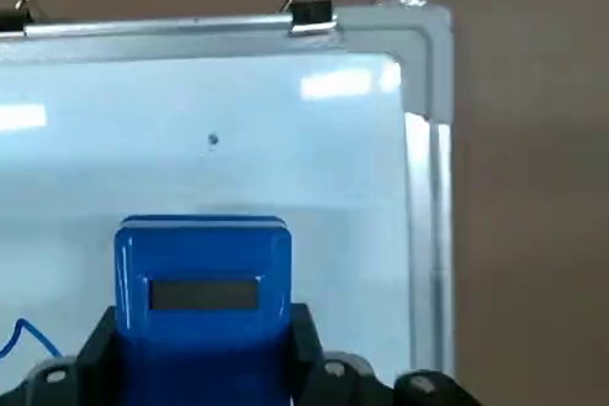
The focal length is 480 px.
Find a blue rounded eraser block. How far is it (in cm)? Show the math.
Position in the image: (204, 286)
Edge pixels: (117, 331), (287, 331)
Span in pixels = 287 - 117 = 170 px
True span ~ 4.8 cm
Depth = focal length * true span / span in pixels = 480 * 4.8 / 170 = 13.6 cm
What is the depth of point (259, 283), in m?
0.132
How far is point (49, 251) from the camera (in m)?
0.193
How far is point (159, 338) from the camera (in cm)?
13.1
